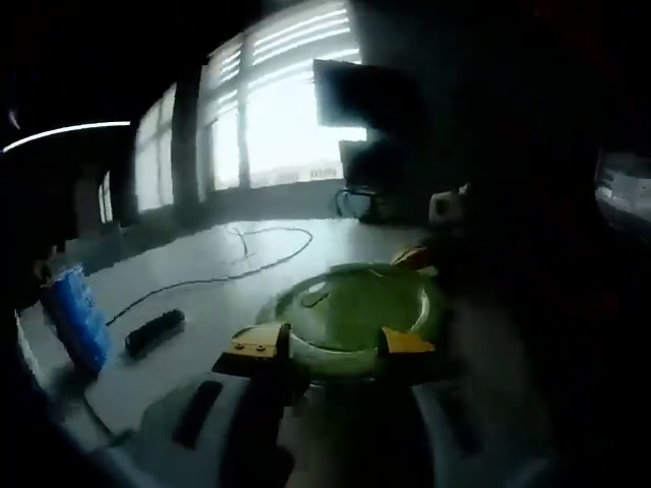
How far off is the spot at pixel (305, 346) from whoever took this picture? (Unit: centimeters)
Maybe 12.7 centimeters.

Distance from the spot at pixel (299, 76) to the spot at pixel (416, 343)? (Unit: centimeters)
Around 183.2 centimeters.

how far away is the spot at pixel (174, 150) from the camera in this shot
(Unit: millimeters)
About 2070 millimeters.

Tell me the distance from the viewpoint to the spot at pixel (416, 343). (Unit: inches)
Estimated at 3.5 inches.

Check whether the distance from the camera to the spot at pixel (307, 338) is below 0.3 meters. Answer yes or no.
yes

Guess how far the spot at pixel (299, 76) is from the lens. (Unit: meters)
Looks like 1.339 meters.

